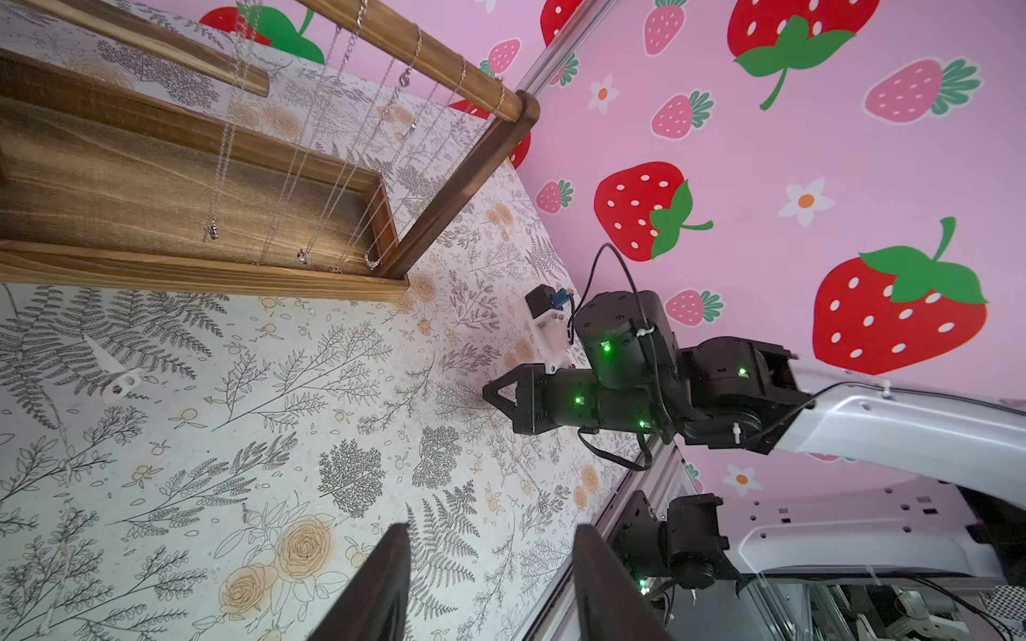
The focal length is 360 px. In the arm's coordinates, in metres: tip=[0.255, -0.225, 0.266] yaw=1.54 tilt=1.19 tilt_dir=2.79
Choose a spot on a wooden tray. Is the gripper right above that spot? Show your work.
Wooden tray: at (108, 154)
Spot straight below the gripper: (281, 578)
Error right in the picture ≈ -0.216 m
Error up in the picture ≈ 0.263 m
Picture right, in the arm's axes = (cos(yaw), sin(yaw)) = (cos(1.54), sin(1.54)) = (0.031, 1.000)
Picture up, in the arm's axes = (-sin(yaw), cos(yaw)) = (-1.000, 0.031)
Move = error right × picture right + error up × picture up = -0.216 × (0.031, 1.000) + 0.263 × (-1.000, 0.031) = (-0.270, -0.208) m
Target = tip + move = (0.255, -0.225) + (-0.270, -0.208) = (-0.015, -0.433) m
Distance to move = √((-0.270)² + (-0.208)²) = 0.341 m
Lined up (within 0.02 m)? 0.341 ≥ 0.02, so no
